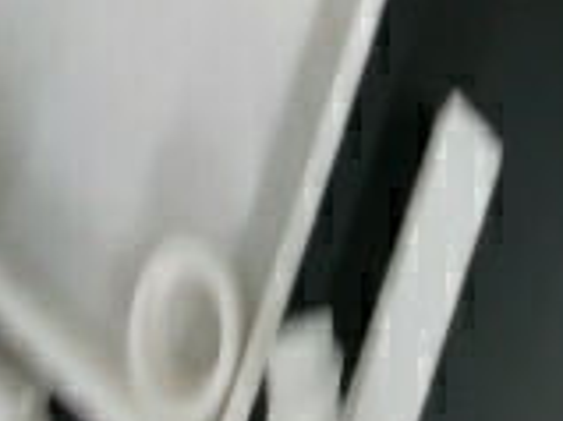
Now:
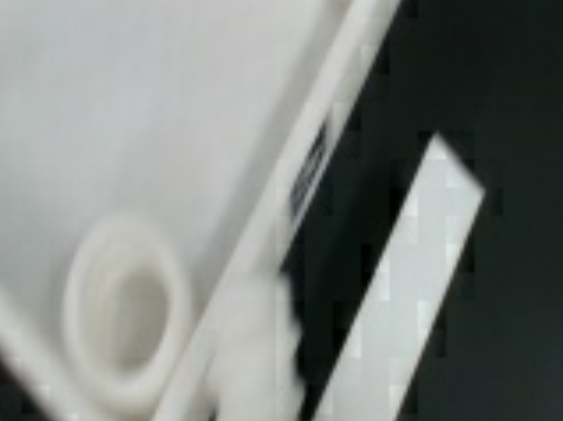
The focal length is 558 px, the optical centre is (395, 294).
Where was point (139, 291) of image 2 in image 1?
[185, 293]
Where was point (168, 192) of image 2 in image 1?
[199, 190]
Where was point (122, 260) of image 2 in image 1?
[169, 282]
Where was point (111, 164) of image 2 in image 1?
[143, 172]
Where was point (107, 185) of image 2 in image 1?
[143, 194]
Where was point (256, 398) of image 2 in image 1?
out of view
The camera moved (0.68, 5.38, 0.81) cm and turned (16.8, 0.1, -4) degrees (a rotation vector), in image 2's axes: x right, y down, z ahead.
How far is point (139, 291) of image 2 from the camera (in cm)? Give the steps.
Same point in image 1: (185, 293)
Lens distortion: small
Corrected for the turn = (185, 293) rotated by (-16.8, -0.1, 4) degrees = (170, 446)
Parallax in y = 446 - 291 = 155 px
Pixels from centre = 446 - 294 = 152 px
Depth = (focal length × move down - pixels from centre × move ahead) / parallax = (558 × 5.38 - 152 × 0.81) / 155 = (3002.04 - 123.12) / 155 = 2878.92 / 155 = 18.6 cm
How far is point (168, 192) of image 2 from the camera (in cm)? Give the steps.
Same point in image 1: (199, 190)
Lens distortion: small, but non-square pixels can throw off triangulation
Depth ≈ 19.5 cm
